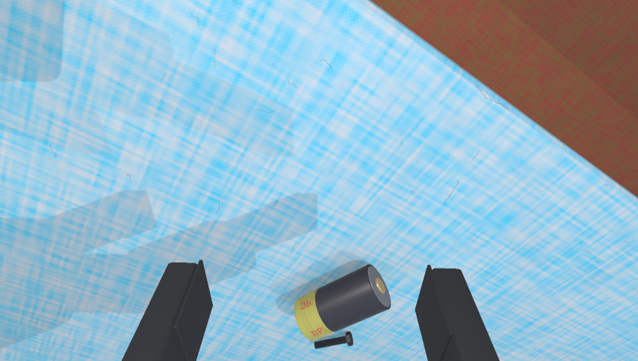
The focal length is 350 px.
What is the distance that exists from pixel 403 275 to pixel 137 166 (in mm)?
157

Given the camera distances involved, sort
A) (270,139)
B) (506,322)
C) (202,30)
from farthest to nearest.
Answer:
(506,322)
(270,139)
(202,30)

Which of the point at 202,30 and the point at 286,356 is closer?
the point at 202,30

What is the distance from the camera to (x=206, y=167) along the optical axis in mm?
167

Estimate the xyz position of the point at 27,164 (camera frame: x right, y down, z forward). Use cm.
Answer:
(-13.7, -0.8, 16.5)

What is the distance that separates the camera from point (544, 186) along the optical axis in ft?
0.572

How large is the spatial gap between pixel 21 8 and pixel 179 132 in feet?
0.223

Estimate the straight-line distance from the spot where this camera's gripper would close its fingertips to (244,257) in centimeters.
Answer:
9.5

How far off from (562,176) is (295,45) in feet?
0.465

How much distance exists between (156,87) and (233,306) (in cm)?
14.4

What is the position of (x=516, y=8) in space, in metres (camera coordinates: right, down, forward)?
(0.385, -0.337, 0.685)

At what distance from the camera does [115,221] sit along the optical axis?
0.184 meters

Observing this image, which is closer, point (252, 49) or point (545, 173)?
point (252, 49)

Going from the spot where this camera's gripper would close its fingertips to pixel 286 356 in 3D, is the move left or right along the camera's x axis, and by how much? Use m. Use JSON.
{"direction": "left", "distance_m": 0.023}

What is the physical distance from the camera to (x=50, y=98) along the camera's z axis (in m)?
0.147

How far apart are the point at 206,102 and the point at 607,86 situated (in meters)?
0.942

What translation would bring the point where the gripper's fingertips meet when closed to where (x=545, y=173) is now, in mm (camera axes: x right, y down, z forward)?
(111, -38, 55)

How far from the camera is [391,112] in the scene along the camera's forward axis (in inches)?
5.98

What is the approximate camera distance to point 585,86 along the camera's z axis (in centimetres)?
77.4

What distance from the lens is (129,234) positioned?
190 millimetres

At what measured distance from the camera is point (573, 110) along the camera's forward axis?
804mm

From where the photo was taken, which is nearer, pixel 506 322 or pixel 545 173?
pixel 545 173

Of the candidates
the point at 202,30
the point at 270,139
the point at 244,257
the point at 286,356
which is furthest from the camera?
the point at 286,356

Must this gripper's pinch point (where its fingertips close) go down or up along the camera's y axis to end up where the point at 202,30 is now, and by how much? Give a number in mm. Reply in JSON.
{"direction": "up", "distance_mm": 91}

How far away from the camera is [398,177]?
0.171 meters

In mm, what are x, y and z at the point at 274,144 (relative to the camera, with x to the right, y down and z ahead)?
(-20, -17, 160)
